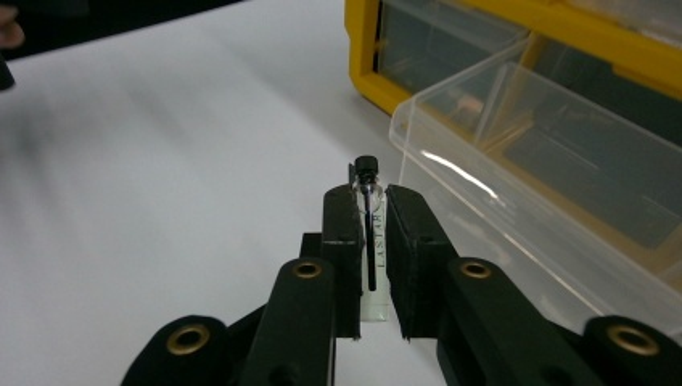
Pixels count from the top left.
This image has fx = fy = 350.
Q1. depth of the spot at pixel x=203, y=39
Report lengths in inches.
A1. 15.3 inches

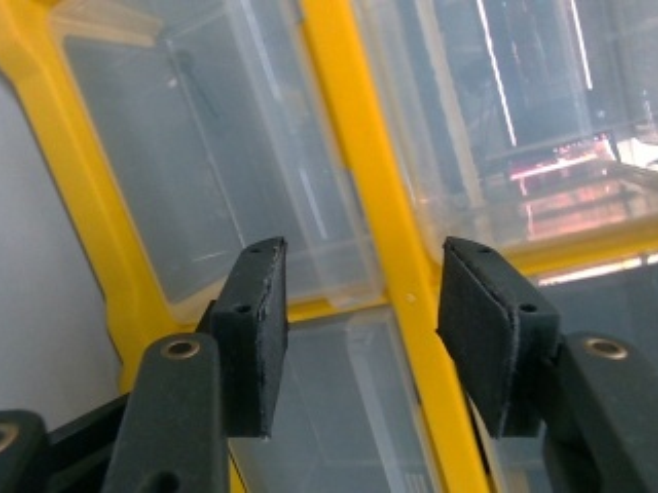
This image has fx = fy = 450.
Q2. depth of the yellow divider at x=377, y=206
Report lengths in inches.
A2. 4.8 inches

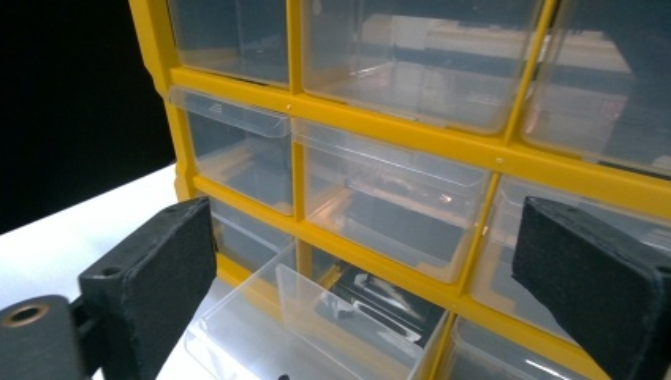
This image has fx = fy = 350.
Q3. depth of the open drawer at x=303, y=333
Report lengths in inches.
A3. 10.8 inches

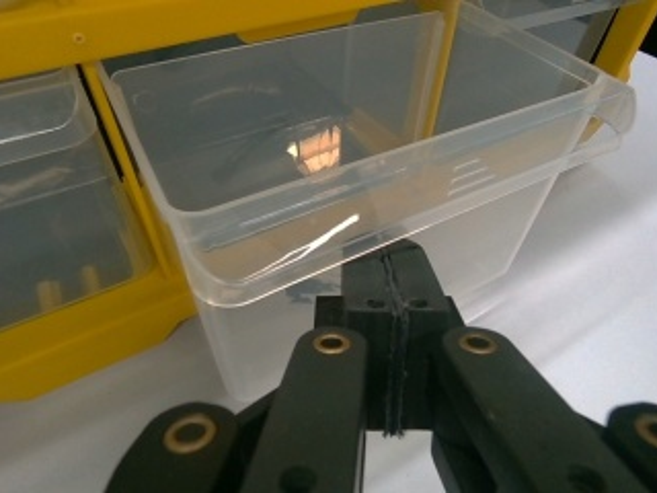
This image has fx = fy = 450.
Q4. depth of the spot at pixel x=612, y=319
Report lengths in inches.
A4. 7.5 inches

